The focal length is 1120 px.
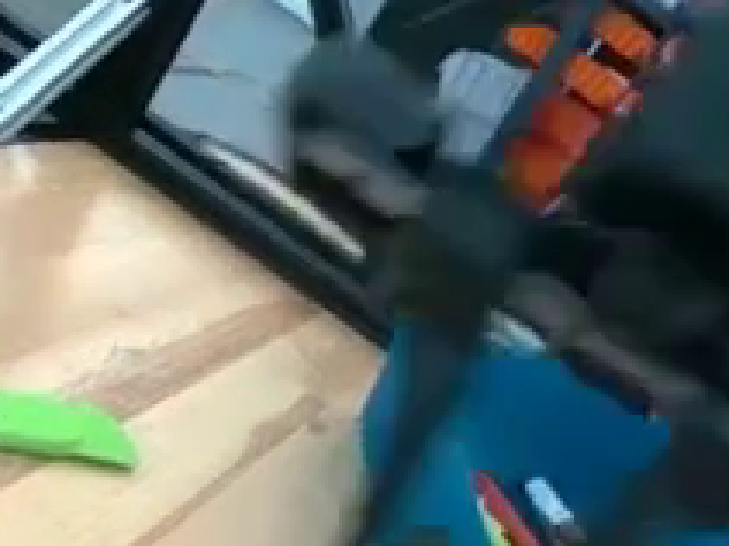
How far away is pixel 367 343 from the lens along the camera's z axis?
0.703m

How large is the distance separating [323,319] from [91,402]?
24.5cm

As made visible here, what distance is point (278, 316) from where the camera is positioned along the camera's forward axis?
66.1cm

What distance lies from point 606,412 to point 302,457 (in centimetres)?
19.5

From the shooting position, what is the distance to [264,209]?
0.747 metres

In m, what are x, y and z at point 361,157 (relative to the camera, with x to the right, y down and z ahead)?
(0.000, -0.025, 0.249)

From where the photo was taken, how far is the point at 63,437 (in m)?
0.420

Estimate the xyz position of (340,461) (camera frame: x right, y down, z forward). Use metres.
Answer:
(-0.010, 0.091, 0.538)

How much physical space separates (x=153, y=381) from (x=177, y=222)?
0.689 feet

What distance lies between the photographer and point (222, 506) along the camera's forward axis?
1.471 ft

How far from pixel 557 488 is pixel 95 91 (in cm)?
37.3

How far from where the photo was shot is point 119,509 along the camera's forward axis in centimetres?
41.0

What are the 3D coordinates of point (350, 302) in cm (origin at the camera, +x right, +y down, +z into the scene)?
(-0.6, 2.0, 70.6)

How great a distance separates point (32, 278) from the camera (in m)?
0.534

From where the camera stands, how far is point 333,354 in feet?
2.145

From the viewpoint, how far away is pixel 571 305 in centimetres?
25.2
